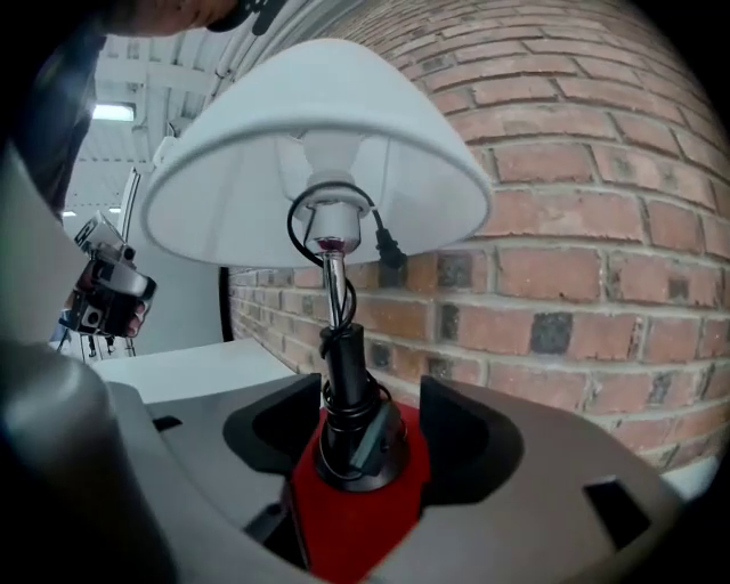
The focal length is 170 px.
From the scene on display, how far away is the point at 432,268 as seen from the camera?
0.20 meters

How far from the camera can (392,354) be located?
0.23 m

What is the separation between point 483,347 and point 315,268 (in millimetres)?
300

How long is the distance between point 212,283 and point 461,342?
108.9 cm

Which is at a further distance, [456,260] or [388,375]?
[388,375]

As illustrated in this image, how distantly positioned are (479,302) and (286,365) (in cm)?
46.8

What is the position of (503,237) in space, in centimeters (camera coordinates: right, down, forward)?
(14.0, -5.6, 14.8)

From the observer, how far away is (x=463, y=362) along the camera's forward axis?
17.7 centimetres

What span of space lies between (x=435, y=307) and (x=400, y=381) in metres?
0.12

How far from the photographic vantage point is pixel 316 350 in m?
0.34

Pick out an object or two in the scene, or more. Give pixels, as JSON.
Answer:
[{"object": "black stem", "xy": [346, 394]}]

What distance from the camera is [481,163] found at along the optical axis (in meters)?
0.15

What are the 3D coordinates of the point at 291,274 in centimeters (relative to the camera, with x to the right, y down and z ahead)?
(-18.2, -4.2, 38.5)

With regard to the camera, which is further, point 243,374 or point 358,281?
point 243,374

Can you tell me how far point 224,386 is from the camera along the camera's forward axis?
0.29m

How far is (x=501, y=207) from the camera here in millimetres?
145

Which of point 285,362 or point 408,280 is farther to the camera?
point 285,362

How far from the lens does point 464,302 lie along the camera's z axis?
0.18 meters
